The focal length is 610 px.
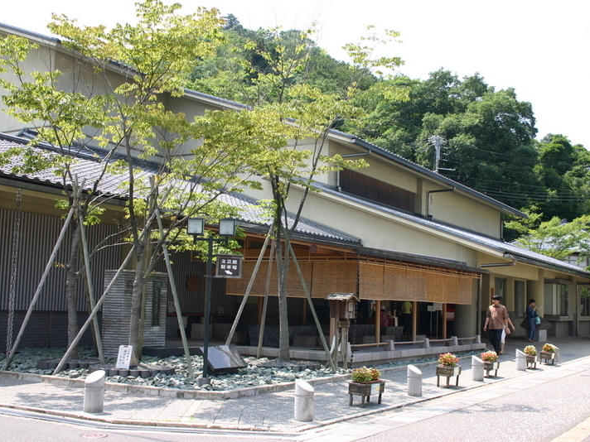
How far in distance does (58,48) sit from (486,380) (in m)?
14.7

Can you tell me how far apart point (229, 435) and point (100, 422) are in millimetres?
1836

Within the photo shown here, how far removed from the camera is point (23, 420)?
8.32 m

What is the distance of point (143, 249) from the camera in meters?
12.4

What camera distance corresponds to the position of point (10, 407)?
29.5 feet

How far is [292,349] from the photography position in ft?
49.6

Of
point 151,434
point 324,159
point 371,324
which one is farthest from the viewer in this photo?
point 371,324

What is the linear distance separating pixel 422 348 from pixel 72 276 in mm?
9875

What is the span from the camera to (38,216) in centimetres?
1467

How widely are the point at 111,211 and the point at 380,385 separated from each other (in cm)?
853

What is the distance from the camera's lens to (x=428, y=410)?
1040 centimetres

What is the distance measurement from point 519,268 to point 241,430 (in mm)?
19737

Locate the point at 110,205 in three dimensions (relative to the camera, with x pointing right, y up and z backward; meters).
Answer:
(-4.56, 0.38, -15.12)

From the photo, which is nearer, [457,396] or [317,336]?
[457,396]

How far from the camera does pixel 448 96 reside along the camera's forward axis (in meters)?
47.0

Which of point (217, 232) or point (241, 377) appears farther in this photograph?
point (217, 232)

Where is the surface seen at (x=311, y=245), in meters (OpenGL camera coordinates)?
(0.42, -0.60, -15.07)

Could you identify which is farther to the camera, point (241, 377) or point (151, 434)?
point (241, 377)

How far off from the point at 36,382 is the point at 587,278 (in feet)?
88.3

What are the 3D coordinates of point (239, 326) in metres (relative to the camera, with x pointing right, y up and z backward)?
(-1.59, -3.00, -17.35)

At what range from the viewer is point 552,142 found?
51846 millimetres

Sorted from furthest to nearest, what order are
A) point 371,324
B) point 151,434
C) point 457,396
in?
point 371,324 > point 457,396 > point 151,434

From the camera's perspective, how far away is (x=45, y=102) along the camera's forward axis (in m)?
11.2
